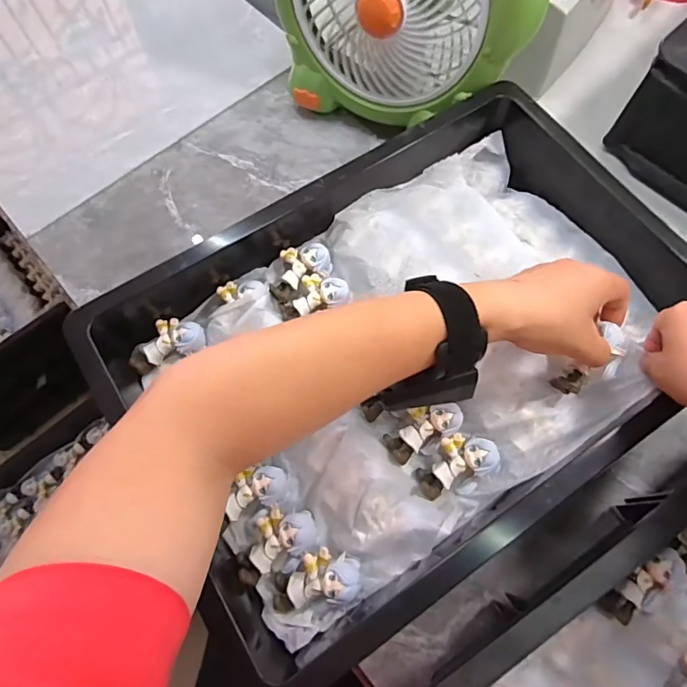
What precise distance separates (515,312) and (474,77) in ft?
0.879

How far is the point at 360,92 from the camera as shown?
0.473 metres

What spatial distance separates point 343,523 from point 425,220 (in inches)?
10.91

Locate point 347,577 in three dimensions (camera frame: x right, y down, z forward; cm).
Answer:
(0.3, 16.1, 31.8)

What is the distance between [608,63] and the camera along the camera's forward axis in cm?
56.0

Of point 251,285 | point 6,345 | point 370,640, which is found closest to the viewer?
point 370,640

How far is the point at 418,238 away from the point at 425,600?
284 mm

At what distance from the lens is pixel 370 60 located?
45.8 centimetres

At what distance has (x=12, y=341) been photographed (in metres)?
1.054

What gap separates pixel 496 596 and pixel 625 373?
205mm

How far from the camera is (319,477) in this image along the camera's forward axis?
35.5cm

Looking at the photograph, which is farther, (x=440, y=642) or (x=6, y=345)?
(x=6, y=345)

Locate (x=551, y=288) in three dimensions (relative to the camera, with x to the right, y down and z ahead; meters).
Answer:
(0.130, -0.035, 0.290)

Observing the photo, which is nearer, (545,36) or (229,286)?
(229,286)

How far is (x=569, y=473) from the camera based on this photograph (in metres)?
0.313

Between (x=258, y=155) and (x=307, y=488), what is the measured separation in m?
0.364

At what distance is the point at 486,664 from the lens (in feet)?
0.890

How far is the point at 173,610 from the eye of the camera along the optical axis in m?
0.186

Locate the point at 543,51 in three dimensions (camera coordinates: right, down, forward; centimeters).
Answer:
(20.7, -30.2, 47.8)

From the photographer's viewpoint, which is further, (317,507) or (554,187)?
(554,187)

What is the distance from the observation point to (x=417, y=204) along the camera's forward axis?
1.445 feet

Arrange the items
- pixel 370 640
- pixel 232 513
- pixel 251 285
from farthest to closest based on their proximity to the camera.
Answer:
pixel 251 285, pixel 232 513, pixel 370 640

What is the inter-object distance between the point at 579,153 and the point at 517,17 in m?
0.123
